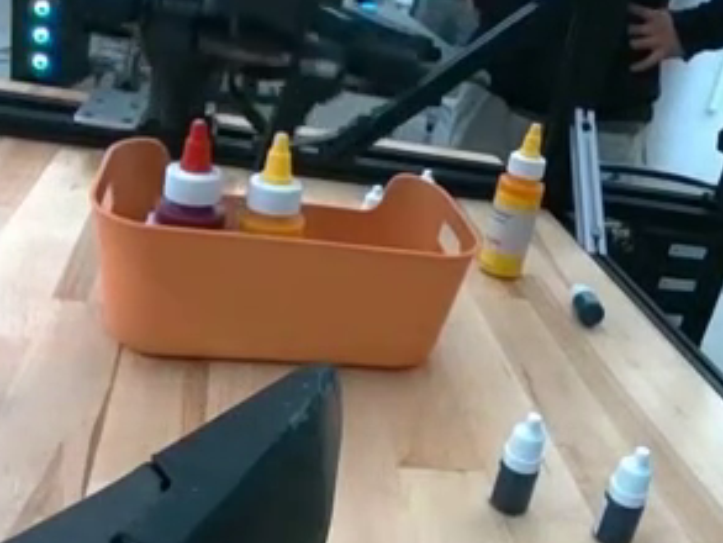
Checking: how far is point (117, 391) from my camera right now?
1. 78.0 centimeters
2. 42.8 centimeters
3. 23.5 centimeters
2
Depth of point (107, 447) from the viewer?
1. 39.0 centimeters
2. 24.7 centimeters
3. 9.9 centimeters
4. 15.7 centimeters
1
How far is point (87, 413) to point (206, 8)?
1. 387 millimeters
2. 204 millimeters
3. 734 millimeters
2
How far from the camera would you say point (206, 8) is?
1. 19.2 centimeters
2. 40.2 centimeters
2
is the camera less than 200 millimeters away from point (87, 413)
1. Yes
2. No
2
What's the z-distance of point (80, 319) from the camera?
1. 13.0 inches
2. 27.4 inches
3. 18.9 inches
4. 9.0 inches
3
